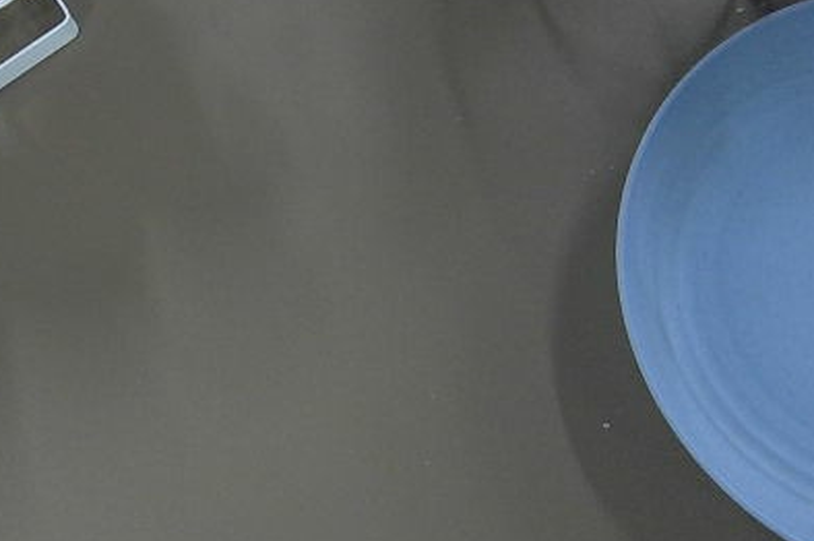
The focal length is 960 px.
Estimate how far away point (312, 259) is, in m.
0.40
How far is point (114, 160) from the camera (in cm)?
41.3
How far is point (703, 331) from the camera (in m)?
0.37
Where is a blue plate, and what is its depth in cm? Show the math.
Location: (804, 300)
Endpoints: (771, 13), (771, 529)
Span in pixels = 529 − 13 = 516 px
True span ≈ 19.5 cm
Depth = focal length × true span ÷ span in pixels = 960 × 19.5 ÷ 516 = 36.3 cm
